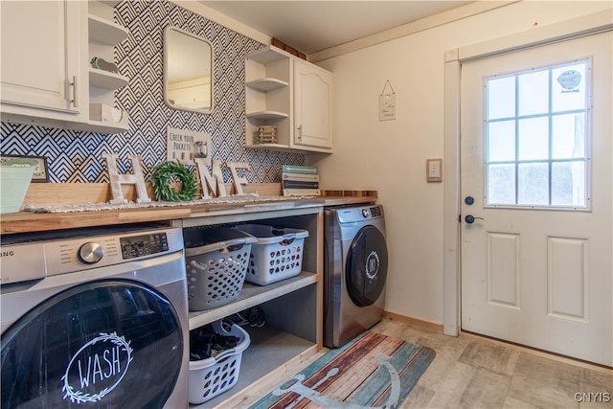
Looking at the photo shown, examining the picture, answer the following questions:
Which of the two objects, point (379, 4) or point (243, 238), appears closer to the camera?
point (243, 238)

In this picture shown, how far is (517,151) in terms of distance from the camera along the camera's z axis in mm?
2072

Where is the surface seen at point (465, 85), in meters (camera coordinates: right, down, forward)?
(1.10, -0.82, 2.24)

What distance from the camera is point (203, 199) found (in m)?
2.04

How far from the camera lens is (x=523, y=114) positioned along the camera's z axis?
2.05m

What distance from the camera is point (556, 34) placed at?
6.17 ft

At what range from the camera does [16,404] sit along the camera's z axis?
2.82 ft

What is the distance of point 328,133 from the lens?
2.81 meters

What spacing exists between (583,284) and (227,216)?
204 centimetres

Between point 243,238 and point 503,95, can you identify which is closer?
point 243,238

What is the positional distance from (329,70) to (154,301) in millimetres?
2432

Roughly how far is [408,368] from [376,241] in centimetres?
82

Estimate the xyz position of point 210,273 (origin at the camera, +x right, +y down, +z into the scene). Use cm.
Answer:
(-43, 31, 145)

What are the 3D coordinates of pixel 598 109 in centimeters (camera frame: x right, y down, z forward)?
(163, -53, 182)

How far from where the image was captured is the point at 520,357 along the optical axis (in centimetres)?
198

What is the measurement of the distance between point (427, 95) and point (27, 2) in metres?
2.23

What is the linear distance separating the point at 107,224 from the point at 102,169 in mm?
782

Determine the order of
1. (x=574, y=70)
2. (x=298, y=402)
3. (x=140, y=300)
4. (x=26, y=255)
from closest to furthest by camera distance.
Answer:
(x=26, y=255) < (x=140, y=300) < (x=298, y=402) < (x=574, y=70)

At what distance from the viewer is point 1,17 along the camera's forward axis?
1.14m

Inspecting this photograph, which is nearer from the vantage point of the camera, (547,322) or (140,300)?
(140,300)

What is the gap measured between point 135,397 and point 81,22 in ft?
4.81

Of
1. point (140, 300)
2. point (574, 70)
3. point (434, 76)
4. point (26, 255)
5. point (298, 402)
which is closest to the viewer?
point (26, 255)

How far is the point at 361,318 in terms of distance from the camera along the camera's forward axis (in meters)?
2.26
